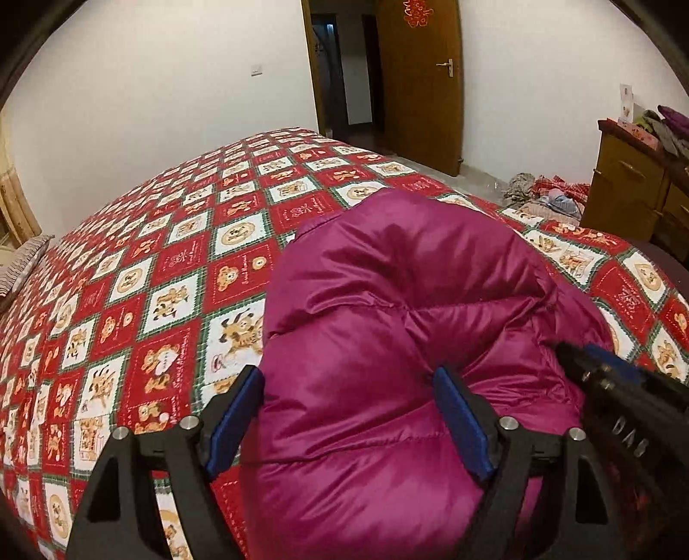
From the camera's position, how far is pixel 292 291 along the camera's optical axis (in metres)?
0.127

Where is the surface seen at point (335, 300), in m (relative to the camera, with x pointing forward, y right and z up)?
(0.117, -0.005, -0.002)

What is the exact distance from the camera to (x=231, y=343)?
0.210 meters

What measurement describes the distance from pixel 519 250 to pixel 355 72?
14.390 ft

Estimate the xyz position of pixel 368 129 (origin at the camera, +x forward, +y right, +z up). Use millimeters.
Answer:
(3344, 315, 2448)

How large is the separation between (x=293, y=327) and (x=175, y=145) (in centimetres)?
216.0

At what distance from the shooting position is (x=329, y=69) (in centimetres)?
272.4

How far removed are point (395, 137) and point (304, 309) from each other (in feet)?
9.108

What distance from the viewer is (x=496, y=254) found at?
0.372 ft

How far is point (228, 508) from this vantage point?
0.114m

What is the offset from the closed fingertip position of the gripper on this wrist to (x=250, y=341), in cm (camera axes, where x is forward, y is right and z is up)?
(7.9, -8.1, -0.3)

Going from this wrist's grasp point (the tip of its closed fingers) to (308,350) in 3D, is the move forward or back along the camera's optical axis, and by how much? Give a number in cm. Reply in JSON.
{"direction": "back", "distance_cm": 2.3}

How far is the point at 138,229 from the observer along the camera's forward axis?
440 millimetres

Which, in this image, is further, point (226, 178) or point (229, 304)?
point (226, 178)

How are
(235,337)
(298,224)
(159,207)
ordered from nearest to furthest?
(235,337), (298,224), (159,207)

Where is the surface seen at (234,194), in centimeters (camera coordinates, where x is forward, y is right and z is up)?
(46.0, -22.2, 20.0)

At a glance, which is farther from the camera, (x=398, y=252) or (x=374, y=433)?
(x=398, y=252)

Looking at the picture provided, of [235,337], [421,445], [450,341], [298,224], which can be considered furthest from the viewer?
[298,224]

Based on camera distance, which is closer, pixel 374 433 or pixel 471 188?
pixel 374 433

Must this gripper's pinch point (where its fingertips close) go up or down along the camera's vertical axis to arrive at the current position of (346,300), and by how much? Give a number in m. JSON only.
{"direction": "up", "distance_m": 0.033}

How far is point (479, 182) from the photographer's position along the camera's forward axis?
1748 millimetres

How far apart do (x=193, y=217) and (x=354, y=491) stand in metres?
0.490

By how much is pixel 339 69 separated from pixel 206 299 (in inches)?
163.45

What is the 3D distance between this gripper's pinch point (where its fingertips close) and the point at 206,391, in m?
0.126

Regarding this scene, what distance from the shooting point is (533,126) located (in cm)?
110.0

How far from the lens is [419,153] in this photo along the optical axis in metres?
2.154

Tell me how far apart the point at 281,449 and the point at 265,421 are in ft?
0.049
